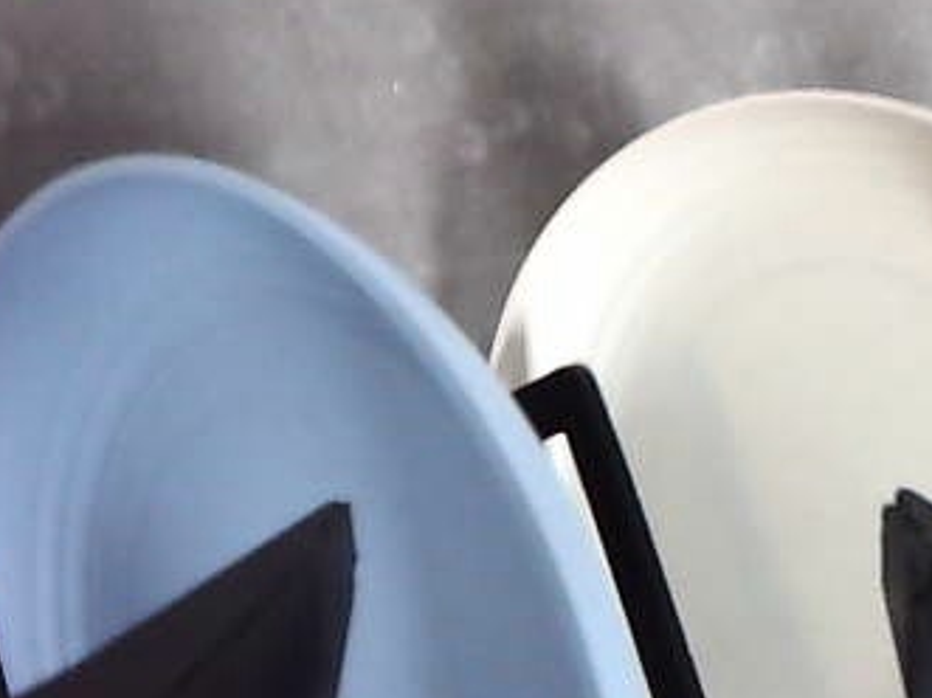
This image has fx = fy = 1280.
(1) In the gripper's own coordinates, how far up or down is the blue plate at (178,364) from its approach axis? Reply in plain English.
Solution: The TCP, moving up or down in the gripper's own frame to center on the blue plate at (178,364), needs to go 2.7 cm down.
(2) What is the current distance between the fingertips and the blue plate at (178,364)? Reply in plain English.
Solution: The distance from the fingertips to the blue plate is 14.1 cm.
